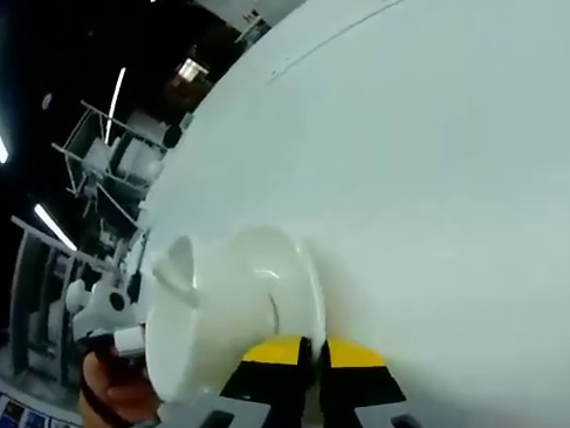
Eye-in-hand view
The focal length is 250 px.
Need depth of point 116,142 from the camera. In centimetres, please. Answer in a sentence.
Relative to the camera, point 116,142 sits at a depth of 215.6 cm.
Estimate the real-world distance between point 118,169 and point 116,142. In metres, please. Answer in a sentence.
The actual distance between point 118,169 and point 116,142 is close to 0.312 m.
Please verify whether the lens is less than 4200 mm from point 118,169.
yes
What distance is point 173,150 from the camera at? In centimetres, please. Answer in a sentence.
Point 173,150 is at a depth of 116.8 cm.
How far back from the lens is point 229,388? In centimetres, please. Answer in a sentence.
The camera is separated from point 229,388 by 6.4 cm.
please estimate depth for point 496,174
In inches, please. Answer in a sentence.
From the viewpoint of this photo, point 496,174 is 3.3 in away.
